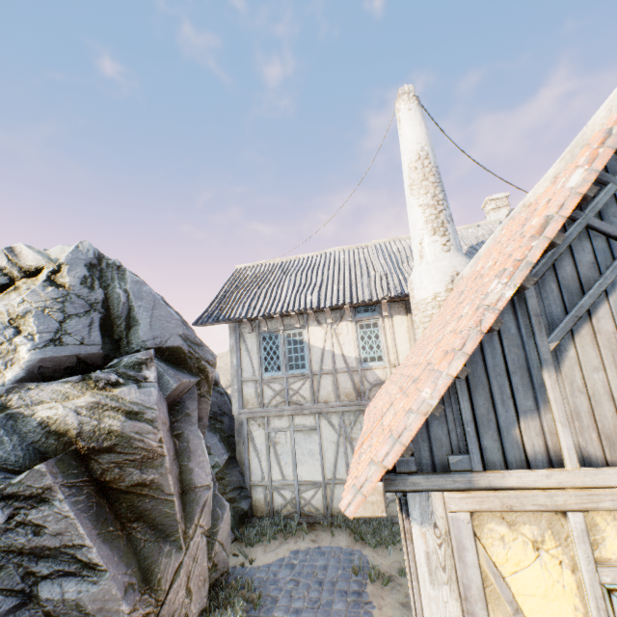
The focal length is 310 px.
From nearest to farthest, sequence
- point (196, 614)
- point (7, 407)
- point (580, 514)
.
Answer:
point (580, 514)
point (7, 407)
point (196, 614)

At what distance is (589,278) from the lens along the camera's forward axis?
2.46 meters

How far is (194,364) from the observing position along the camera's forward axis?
6719 millimetres

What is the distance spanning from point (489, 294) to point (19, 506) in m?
5.63

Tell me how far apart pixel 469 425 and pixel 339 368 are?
21.9 feet

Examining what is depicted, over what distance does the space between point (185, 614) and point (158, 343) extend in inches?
171

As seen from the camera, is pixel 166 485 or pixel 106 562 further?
pixel 166 485

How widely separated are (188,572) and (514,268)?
613 centimetres

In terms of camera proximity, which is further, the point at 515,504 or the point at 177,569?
the point at 177,569

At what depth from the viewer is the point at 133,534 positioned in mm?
4559

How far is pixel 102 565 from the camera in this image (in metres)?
3.81

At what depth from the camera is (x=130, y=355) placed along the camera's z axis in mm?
5590

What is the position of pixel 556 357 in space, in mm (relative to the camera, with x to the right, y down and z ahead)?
(1935, 379, 2404)

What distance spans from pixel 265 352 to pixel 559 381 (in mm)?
7952

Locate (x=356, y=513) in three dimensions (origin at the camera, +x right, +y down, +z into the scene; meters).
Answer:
(0.35, 1.48, 2.23)

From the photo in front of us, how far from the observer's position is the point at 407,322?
348 inches

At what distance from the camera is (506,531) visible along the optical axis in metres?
2.25

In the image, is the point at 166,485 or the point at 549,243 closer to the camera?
the point at 549,243

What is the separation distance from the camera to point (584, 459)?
225 centimetres

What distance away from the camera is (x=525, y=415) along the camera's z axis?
2.38 meters

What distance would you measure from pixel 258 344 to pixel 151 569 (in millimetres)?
5846

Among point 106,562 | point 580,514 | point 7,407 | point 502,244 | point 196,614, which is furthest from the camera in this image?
point 196,614

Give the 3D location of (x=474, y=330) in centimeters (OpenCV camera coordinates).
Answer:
(117, 15, 217)
